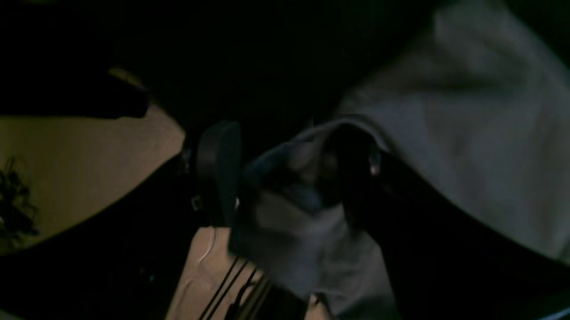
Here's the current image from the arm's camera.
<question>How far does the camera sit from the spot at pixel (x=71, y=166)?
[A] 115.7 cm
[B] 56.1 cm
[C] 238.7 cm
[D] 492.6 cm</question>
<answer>[A] 115.7 cm</answer>
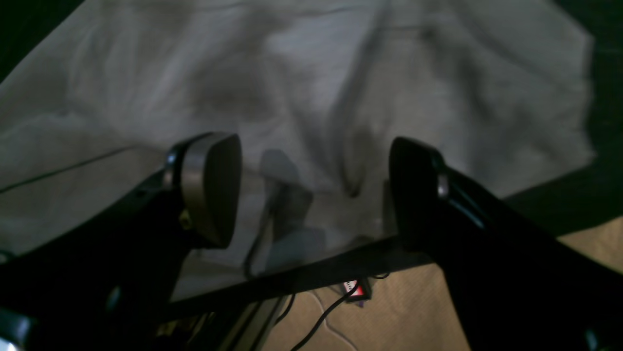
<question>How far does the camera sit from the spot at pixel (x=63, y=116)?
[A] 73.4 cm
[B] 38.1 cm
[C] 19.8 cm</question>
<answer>[C] 19.8 cm</answer>
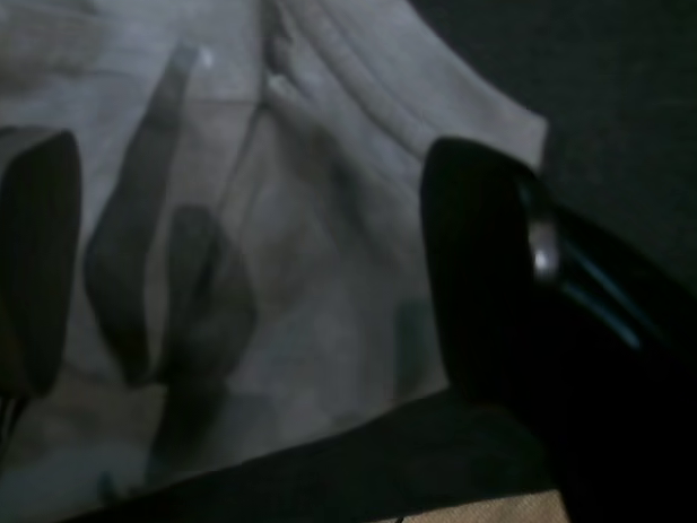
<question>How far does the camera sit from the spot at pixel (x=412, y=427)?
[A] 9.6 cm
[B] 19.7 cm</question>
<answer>[B] 19.7 cm</answer>
